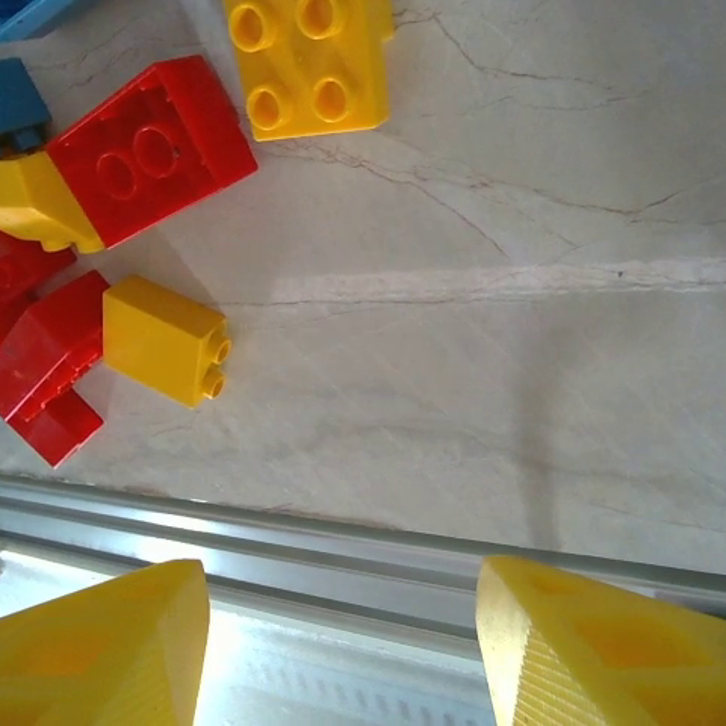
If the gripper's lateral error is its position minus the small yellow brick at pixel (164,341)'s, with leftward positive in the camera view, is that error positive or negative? negative
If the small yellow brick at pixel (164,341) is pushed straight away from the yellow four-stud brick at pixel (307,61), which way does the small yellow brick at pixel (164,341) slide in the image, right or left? left
